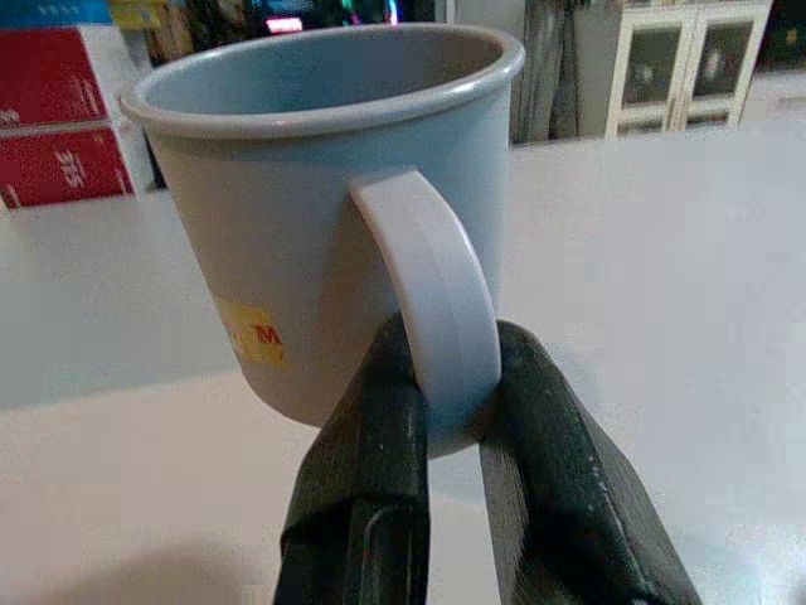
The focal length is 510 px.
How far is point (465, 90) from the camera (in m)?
0.087
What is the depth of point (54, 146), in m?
0.621
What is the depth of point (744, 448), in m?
0.259
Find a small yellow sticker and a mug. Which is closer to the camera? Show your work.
Small yellow sticker: at (253, 333), depth: about 11.7 cm
Mug: at (334, 160), depth: about 8.2 cm
Depths: 8.2 < 11.7
Answer: mug
